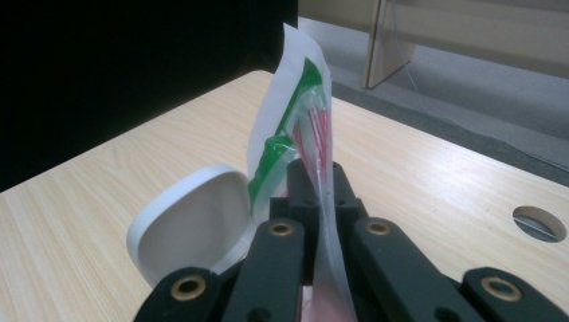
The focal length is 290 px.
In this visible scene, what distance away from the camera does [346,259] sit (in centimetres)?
7.6

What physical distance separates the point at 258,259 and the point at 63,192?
45.2 centimetres

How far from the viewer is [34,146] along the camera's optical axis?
508 millimetres

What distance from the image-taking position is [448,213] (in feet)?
1.125

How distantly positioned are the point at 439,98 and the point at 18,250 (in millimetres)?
2003

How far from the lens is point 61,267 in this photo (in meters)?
0.315

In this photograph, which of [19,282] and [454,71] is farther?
[454,71]

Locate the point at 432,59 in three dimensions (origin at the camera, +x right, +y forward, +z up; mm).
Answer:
(1130, 2203, 769)

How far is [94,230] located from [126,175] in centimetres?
9.4

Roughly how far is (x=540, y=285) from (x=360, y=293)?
32.2cm

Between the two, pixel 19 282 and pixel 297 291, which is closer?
pixel 297 291

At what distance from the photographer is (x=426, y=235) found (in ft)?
1.061

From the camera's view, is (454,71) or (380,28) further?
(454,71)

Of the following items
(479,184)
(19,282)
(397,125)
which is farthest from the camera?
(397,125)

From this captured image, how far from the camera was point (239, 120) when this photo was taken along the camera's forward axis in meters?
0.511

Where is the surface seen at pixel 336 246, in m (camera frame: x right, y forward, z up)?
(0.014, 0.077, -0.023)

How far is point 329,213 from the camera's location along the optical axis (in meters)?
0.082

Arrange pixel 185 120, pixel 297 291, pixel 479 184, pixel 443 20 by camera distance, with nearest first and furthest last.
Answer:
pixel 297 291 < pixel 479 184 < pixel 185 120 < pixel 443 20

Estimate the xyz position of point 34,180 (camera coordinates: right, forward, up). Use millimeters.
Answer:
(-362, 420, -28)

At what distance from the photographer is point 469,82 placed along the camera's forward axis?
6.337 feet

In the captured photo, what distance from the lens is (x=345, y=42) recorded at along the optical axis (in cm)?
250.4

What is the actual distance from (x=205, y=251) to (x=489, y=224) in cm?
32.0

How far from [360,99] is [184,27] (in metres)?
1.371
